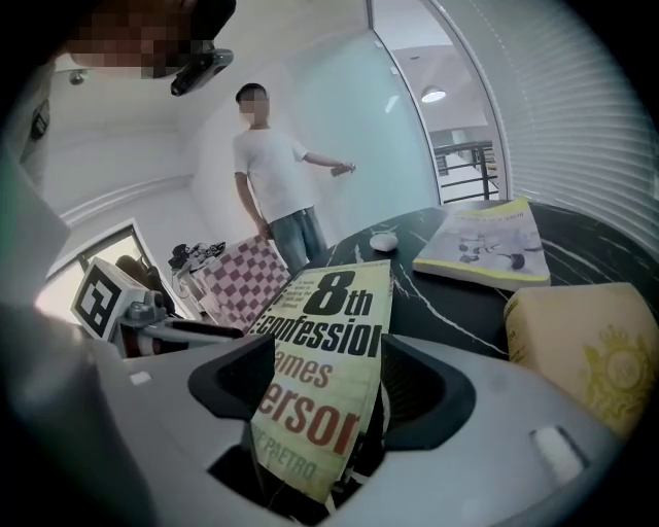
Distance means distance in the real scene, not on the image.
Euclidean distance point (x=216, y=154) to point (x=408, y=186) - 228 centimeters.
depth at point (x=408, y=186) - 125 centimeters.
viewer distance to point (x=384, y=205) - 139 centimeters.
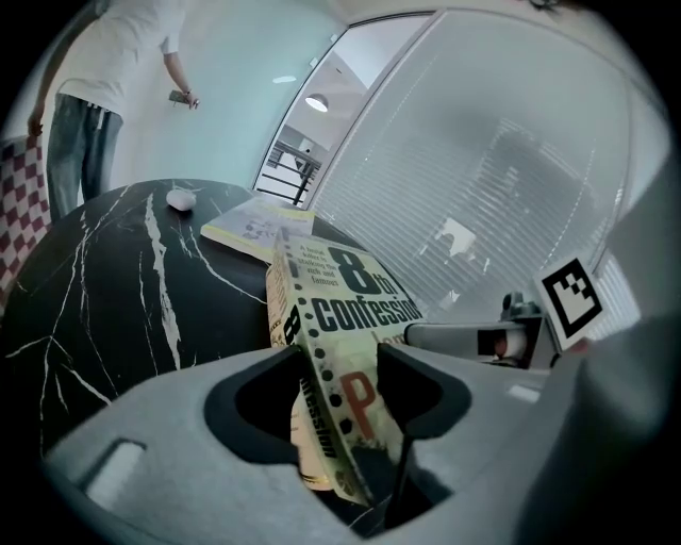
Euclidean distance point (x=437, y=301) to point (x=226, y=320) - 55 centimeters.
depth at point (x=466, y=234) - 42 centimeters.
viewer distance to point (x=437, y=301) - 48 centimeters.
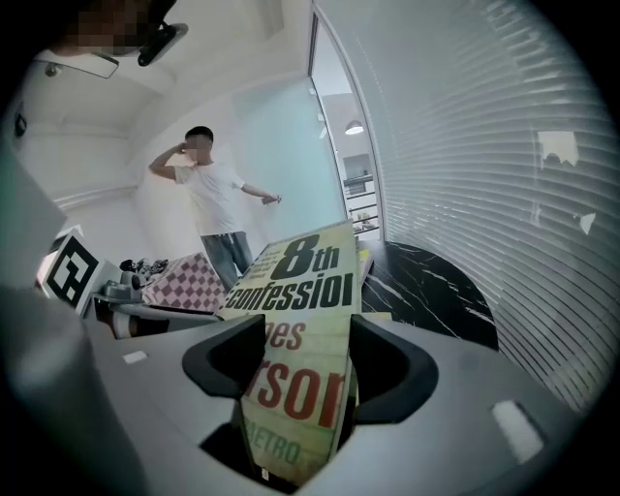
Euclidean distance point (x=278, y=154) to point (x=228, y=146) - 59 centimeters.
depth at point (x=428, y=287) - 31 centimeters.
viewer distance to point (x=279, y=147) - 139 centimeters.
